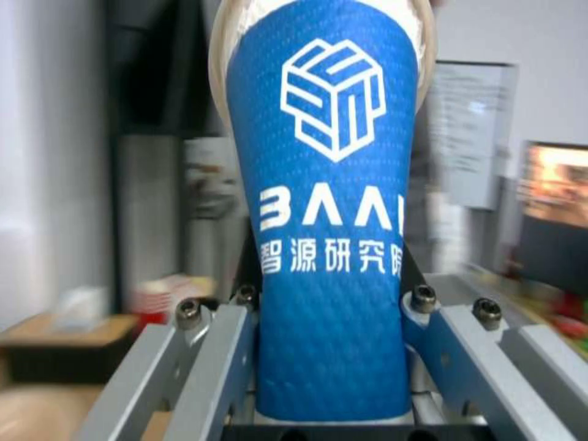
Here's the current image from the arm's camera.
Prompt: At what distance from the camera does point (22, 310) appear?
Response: about 652 millimetres

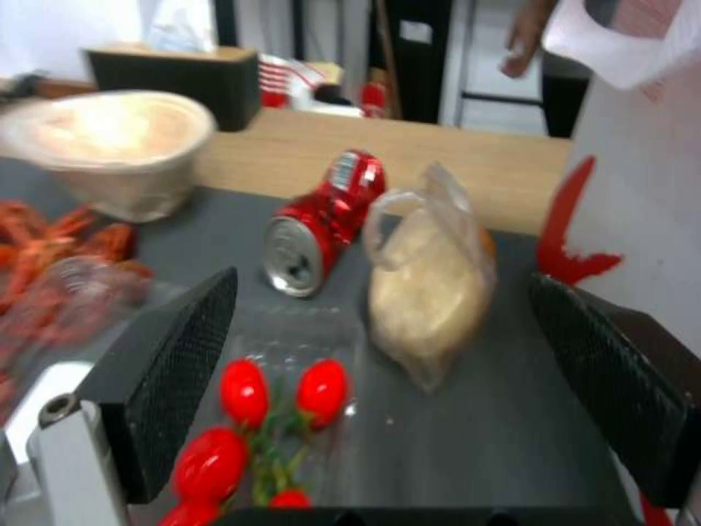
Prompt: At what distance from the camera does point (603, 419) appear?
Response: about 88 millimetres

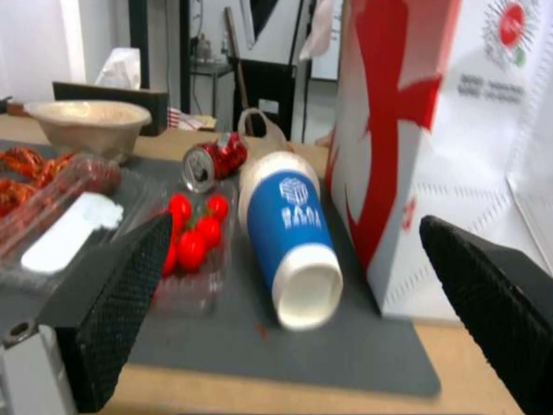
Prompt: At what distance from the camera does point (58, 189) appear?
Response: about 327 millimetres

